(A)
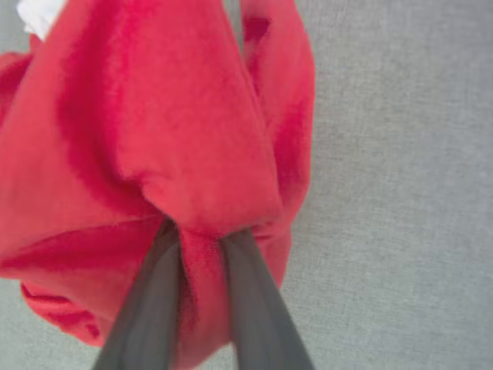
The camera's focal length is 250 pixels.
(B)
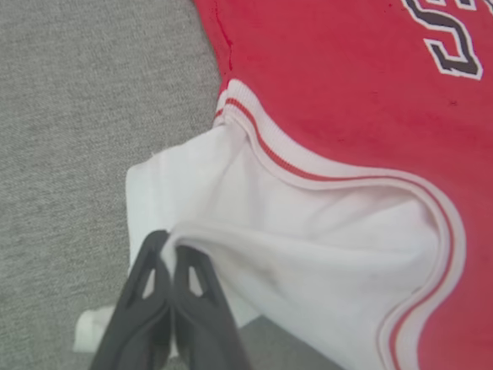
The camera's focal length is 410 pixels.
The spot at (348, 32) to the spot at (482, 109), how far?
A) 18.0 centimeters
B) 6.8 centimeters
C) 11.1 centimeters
B
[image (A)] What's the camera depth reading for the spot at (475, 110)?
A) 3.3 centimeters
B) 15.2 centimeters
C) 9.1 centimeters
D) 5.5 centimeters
B
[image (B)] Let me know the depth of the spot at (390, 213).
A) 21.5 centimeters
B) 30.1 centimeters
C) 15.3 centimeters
C
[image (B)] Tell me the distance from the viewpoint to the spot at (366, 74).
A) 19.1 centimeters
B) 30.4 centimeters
A
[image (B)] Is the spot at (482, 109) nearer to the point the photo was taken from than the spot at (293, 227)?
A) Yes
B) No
B
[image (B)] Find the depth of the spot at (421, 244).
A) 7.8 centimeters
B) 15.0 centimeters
B
